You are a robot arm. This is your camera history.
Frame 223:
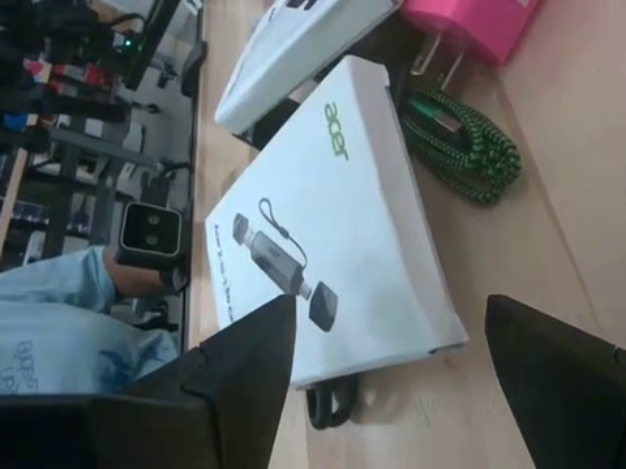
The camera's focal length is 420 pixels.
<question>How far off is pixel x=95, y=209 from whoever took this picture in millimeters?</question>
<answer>~3482 mm</answer>
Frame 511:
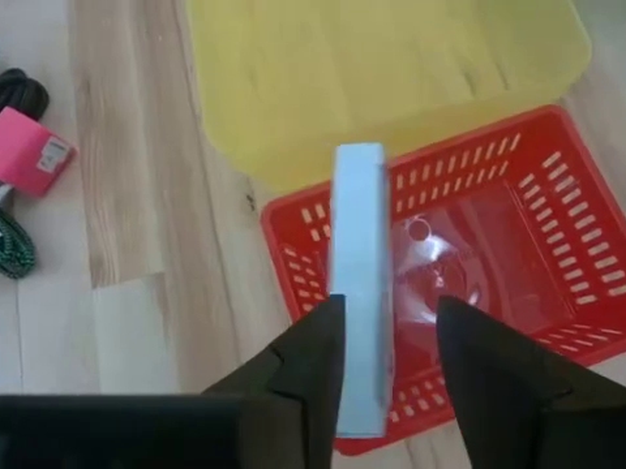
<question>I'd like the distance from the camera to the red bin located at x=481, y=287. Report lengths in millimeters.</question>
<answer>~223 mm</answer>
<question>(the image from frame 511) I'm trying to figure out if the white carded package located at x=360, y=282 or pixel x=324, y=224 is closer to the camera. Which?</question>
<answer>the white carded package located at x=360, y=282</answer>
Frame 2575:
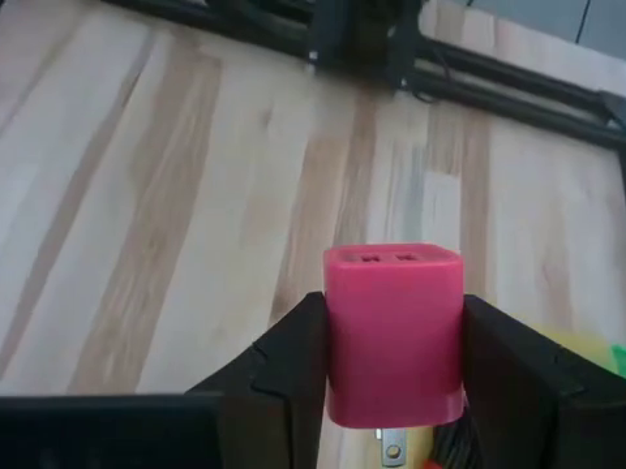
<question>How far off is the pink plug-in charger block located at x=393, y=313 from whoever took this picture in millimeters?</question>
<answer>~92 mm</answer>
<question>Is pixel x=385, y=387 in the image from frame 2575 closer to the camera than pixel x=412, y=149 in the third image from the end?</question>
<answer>yes</answer>
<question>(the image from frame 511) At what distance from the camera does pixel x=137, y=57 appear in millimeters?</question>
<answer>~303 mm</answer>
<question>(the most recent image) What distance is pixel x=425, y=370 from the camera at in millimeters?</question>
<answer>~93 mm</answer>
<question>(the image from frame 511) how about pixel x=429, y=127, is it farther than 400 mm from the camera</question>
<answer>no</answer>
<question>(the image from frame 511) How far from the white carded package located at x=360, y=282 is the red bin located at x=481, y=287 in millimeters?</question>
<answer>~139 mm</answer>
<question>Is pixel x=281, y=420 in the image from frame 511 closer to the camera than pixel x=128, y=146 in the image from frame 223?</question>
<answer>yes</answer>
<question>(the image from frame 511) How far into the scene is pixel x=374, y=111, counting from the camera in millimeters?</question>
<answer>~267 mm</answer>
